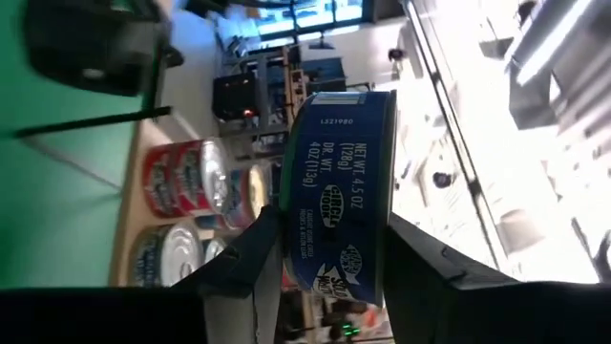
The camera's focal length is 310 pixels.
Input: What's the distance to the blue-labelled can @ <340, 195> from the camera position in m? Leave out the unit.
Output: 0.09
Input: How far from the camera would you say the point at <230, 51> is in m? Leave out the unit.
Output: 3.92
Input: What's the depth of the point at <452, 215> in this frame in m? Leave out the unit.
Output: 4.28
Input: As seen in the photo, which lies farther from the camera: the point at <241, 29> or the point at <434, 74>?
Output: point at <241, 29>
Input: the depth at the point at <390, 305> in m? Leave out the unit.
Output: 0.09
Input: Determine the distance from the blue-labelled can @ <340, 195> to the point at <570, 204>. (in m) Leave out the unit.
Output: 2.94
Input: Estimate, in the real 3D scene, the distance from the point at <390, 305> to the point at <331, 46>. (in m) Leave out the unit.
Output: 4.88
Input: Note to self: check how much farther the point at <331, 46> is from the camera than the point at <570, 204>. (in m) Leave out the unit.
Output: 2.31
